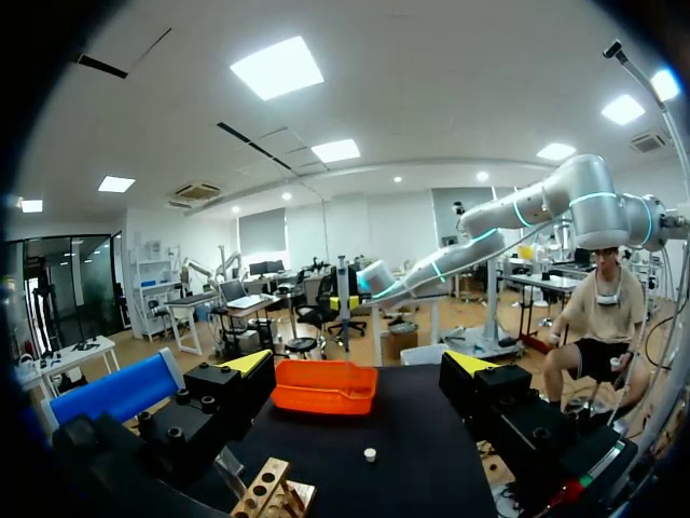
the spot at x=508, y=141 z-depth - 2.4 m
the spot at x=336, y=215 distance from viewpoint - 5.2 m
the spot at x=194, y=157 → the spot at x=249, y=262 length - 3.7 m
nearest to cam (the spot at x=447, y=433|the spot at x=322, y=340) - The spot at x=447, y=433
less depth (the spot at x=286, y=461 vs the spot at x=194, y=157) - The spot at x=286, y=461
